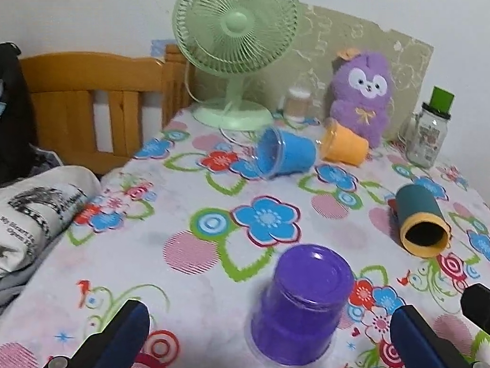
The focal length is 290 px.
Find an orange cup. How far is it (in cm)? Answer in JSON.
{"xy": [345, 146], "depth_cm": 47.9}
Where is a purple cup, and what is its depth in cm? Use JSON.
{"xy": [303, 310], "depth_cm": 17.0}
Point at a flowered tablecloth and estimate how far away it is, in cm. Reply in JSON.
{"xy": [213, 282], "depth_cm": 26.2}
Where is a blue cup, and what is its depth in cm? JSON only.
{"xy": [289, 156], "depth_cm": 40.1}
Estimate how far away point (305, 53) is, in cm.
60.2
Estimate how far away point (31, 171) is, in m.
0.670
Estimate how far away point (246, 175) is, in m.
0.422
